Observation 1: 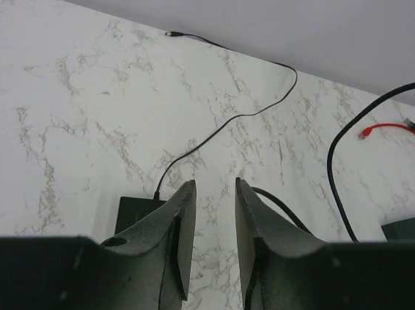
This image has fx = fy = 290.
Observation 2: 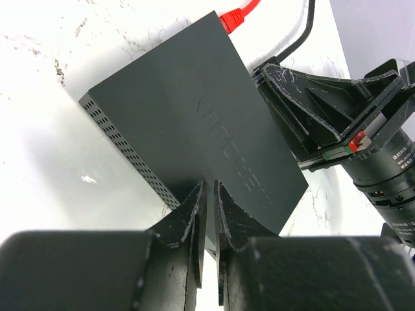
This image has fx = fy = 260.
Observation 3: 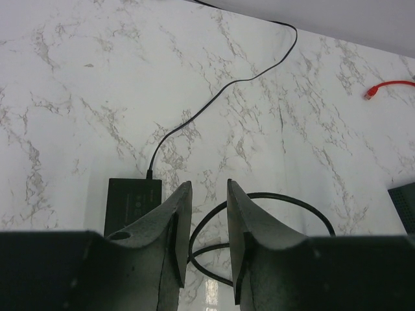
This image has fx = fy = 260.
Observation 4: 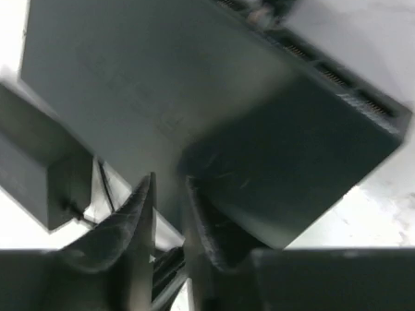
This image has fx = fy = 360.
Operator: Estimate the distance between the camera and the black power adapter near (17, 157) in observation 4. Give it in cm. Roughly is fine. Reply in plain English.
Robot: I'd estimate 21 cm.
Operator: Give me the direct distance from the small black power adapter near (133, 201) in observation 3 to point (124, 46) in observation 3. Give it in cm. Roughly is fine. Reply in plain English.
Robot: Around 24 cm, point to point.
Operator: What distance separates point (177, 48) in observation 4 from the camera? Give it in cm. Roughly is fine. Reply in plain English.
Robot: It's roughly 13 cm from the lens.
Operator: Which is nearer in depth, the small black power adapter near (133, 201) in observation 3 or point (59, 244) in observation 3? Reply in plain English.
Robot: Point (59, 244) in observation 3, I think.
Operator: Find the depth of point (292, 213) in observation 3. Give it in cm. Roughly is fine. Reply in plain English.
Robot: 36 cm from the camera.
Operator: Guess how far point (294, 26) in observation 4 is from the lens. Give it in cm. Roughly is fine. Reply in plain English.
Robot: 13 cm.
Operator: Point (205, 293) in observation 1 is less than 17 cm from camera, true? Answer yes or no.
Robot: no
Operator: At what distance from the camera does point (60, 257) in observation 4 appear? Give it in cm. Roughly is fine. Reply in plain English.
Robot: 4 cm, roughly.
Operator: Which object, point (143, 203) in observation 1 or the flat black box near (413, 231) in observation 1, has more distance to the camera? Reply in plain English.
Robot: The more distant is the flat black box near (413, 231) in observation 1.
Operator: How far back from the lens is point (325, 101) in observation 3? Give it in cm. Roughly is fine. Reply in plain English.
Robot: That's 45 cm.
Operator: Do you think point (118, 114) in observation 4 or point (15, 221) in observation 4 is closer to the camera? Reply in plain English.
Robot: Closer: point (118, 114) in observation 4
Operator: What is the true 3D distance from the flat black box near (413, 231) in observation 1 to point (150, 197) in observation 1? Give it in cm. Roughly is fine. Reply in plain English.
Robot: About 43 cm.
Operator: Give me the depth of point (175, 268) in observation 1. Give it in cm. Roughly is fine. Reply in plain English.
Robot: Around 8 cm.
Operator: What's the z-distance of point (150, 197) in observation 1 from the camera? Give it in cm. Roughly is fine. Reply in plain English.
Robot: That's 39 cm.
